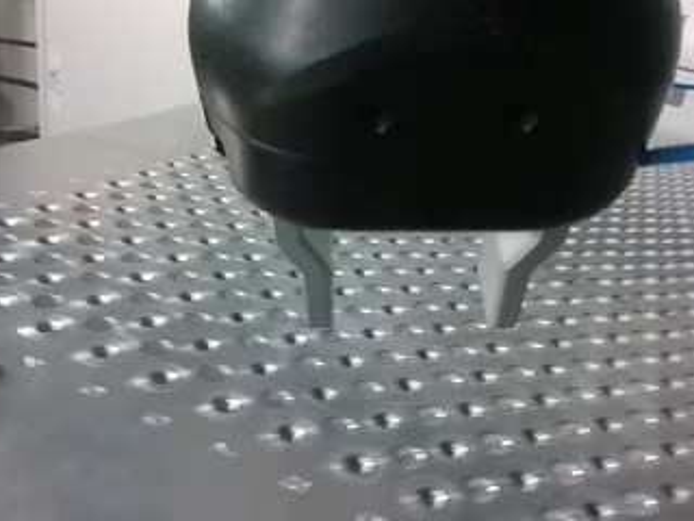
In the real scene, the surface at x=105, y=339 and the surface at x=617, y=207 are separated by 32.4 centimeters, point to point.
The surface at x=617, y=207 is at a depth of 40.7 centimeters.
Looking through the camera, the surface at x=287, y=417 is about 17.8 centimeters away.
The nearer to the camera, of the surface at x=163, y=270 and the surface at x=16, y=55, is the surface at x=163, y=270.
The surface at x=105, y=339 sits 19.4 centimeters from the camera.
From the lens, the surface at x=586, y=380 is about 22.2 centimeters away.
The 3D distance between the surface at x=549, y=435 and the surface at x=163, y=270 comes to 14.1 centimeters.
